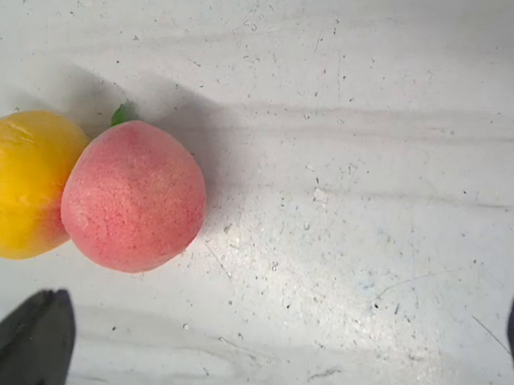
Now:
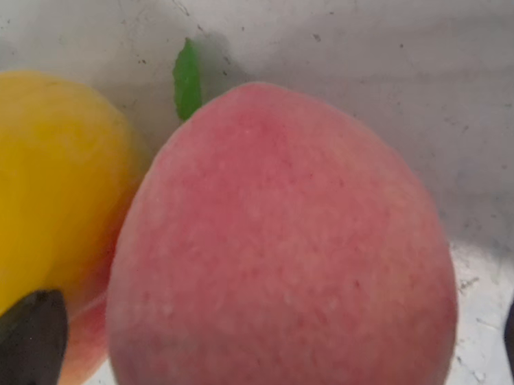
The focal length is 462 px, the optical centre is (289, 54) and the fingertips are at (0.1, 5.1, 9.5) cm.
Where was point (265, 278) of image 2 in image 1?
[122, 180]
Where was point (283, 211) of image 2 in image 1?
[131, 160]
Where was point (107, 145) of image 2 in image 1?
[76, 143]
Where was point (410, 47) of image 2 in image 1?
[211, 115]
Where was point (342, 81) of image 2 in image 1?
[183, 128]
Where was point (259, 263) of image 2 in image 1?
[121, 175]
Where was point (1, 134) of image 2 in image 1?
[39, 131]
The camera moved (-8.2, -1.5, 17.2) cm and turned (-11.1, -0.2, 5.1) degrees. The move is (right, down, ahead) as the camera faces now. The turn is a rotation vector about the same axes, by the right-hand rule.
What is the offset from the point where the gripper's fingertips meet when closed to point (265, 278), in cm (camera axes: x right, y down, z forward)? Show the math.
Match in image 1: (122, 180)
Lens distortion: small
Without the rotation = (122, 180) rotated by (11.1, 0.2, -5.1) degrees = (137, 101)
Parallax in y = 101 − 278 = -177 px
Pixels from centre = 101 − 54 = 47 px
Depth = (focal length × move down − pixels from centre × move ahead) ÷ parallax = (462 × (-1.5) − 47 × 17.2) ÷ (-177) = (-693 − 808.4) ÷ (-177) = -1501.4 ÷ (-177) = 8.5 cm
Right of the camera ≈ -0.4 cm
Down from the camera ≈ 3.8 cm
From the fingertips = (right, down, depth) − fingertips = (-0.4, 3.8, 8.5) − (0.1, 5.1, 9.5) = (-0.5, -1.3, -1.0) cm
Between the fingers? maybe
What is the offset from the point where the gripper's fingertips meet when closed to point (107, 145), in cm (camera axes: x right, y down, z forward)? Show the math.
Match in image 1: (76, 143)
Lens distortion: small, but non-square pixels can throw off triangulation
Estimated depth ≈ 11.7 cm
Right of the camera ≈ -4.6 cm
Down from the camera ≈ 2.1 cm
From the fingertips = (right, down, depth) − fingertips = (-4.6, 2.1, 11.7) − (0.1, 5.1, 9.5) = (-4.7, -3.0, 2.2) cm
Between the fingers? no
